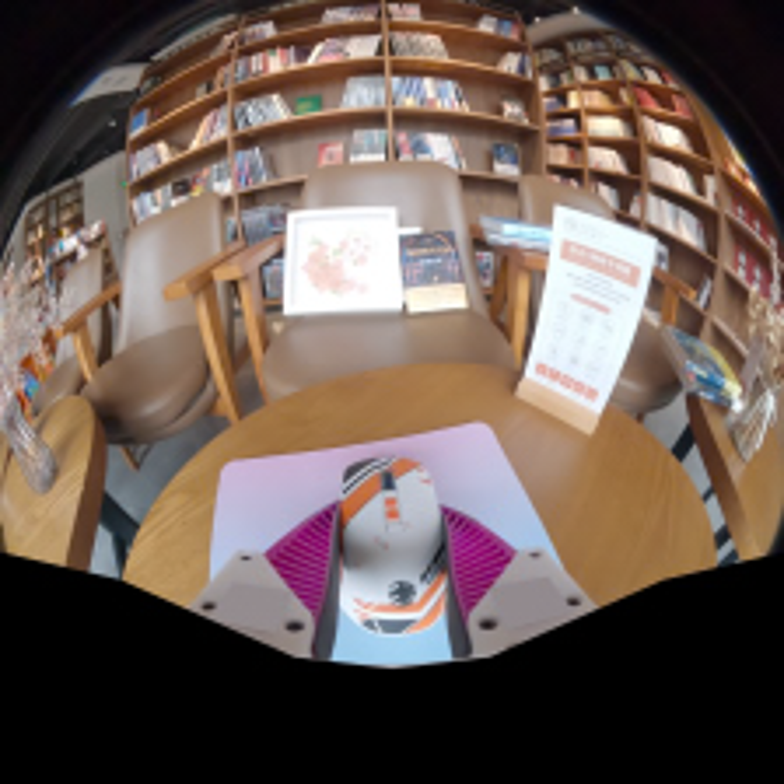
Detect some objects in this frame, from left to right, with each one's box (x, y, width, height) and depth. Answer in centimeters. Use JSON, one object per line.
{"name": "brown leather armchair", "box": [63, 192, 179, 252], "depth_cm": 56.8}
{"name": "brown leather armchair", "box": [214, 161, 300, 241], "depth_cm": 59.2}
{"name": "white framed floral picture", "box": [284, 206, 118, 109], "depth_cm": 69.2}
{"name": "dark book", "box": [399, 231, 70, 81], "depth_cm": 70.2}
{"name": "dark book", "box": [494, 144, 24, 31], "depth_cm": 128.7}
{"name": "brown leather armchair", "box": [504, 175, 192, 241], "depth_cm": 49.0}
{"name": "white sign with wooden base", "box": [518, 206, 140, 228], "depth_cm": 20.6}

